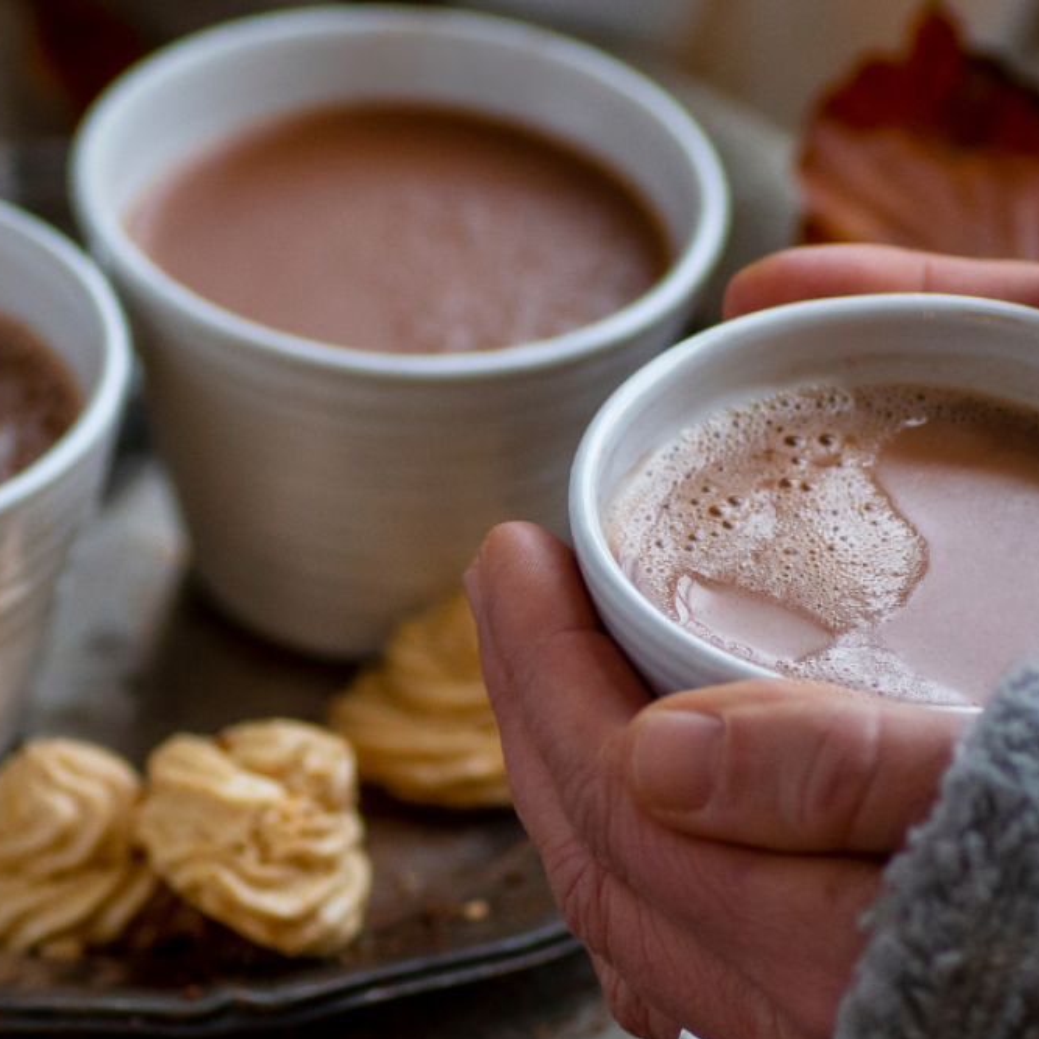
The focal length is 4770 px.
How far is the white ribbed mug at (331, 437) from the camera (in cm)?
71.0
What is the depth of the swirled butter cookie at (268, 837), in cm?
66.7
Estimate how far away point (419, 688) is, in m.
0.698
